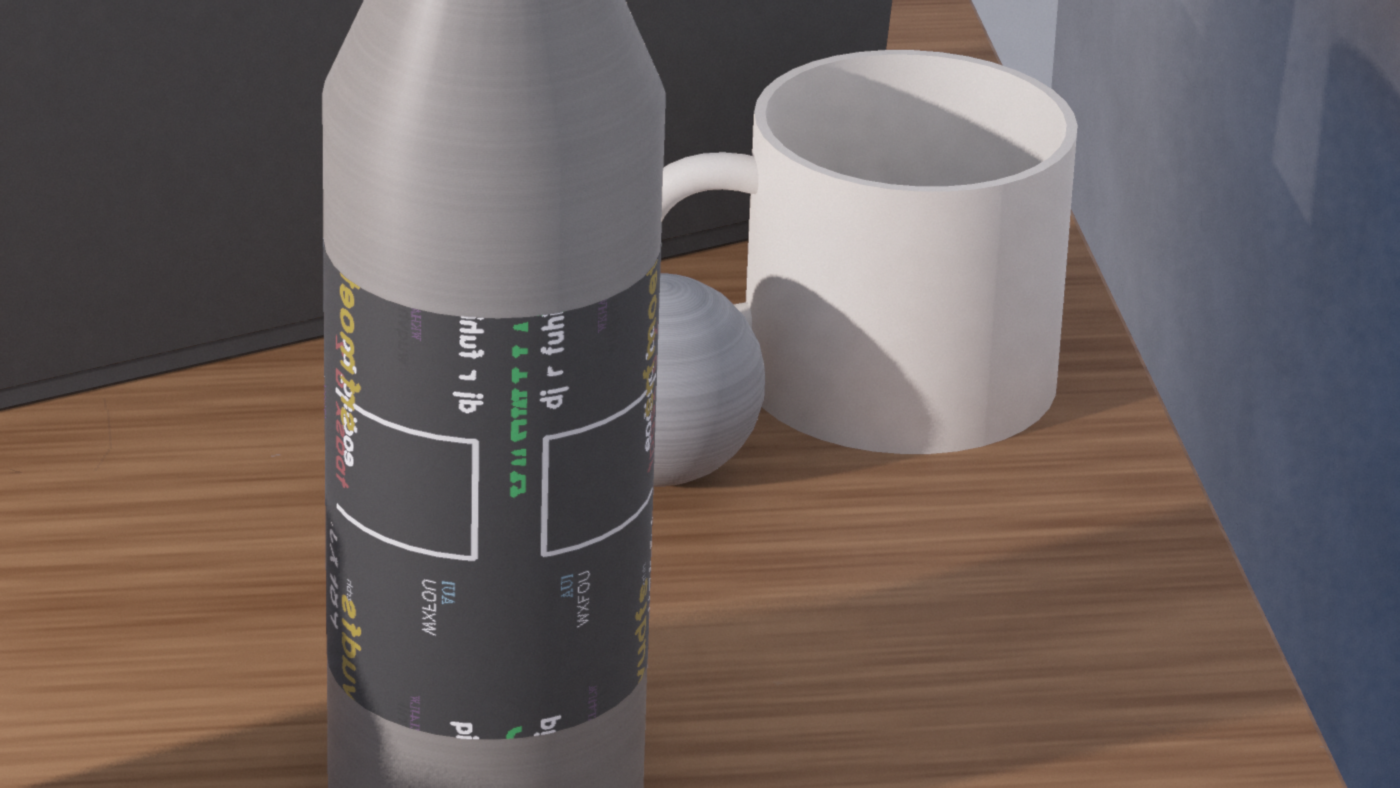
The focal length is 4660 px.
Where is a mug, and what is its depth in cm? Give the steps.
Location: (903, 266)
Edges: (846, 446), (878, 51)
Size in pixels = sqrt((878 - 846)^2 + (446 - 51)^2) = 396 px
Actual size ≈ 11.6 cm
Depth = focal length * actual size / size in pixels = 4660 * 11.6 / 396 = 136.5 cm
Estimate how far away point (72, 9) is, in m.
1.212
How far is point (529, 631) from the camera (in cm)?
105.7
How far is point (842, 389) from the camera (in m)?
1.266
